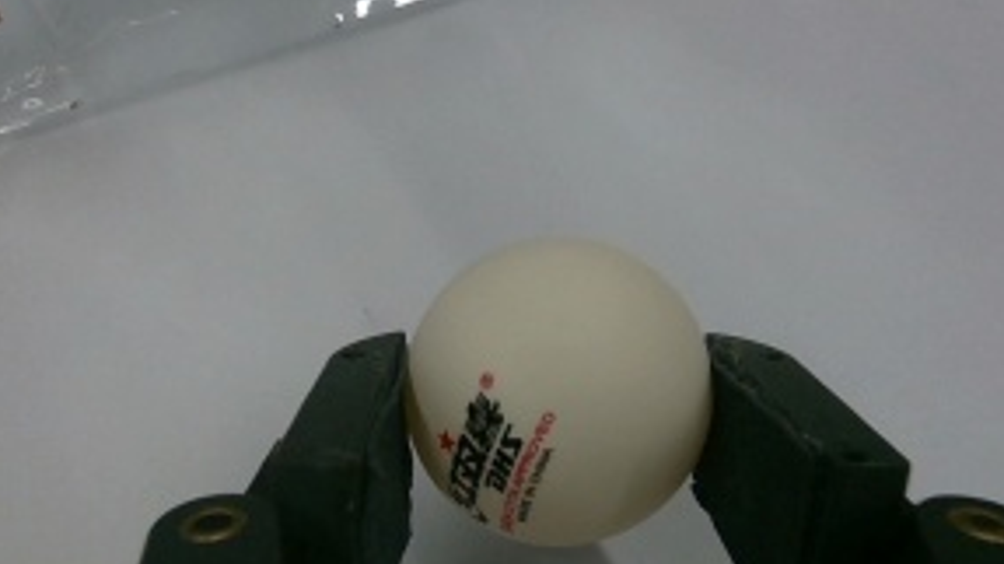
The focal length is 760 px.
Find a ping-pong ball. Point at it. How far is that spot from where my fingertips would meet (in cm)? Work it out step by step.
Where the fingertips would meet: pixel (552, 394), depth: about 11.2 cm
Ping-pong ball: pixel (557, 401), depth: about 7.0 cm
Ahead = object depth - fingertip depth = 7.0 - 11.2 = -4.2 cm
Right of the fingertips: about -0.3 cm
Down from the fingertips: about -0.2 cm
Straight-line distance = sqrt(ahead^2 + right^2 + down^2) = sqrt((-4.2)^2 + (-0.3)^2 + (-0.2)^2) = 4.2 cm
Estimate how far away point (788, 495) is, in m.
0.072
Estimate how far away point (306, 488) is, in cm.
6.8
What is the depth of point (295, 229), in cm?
15.9
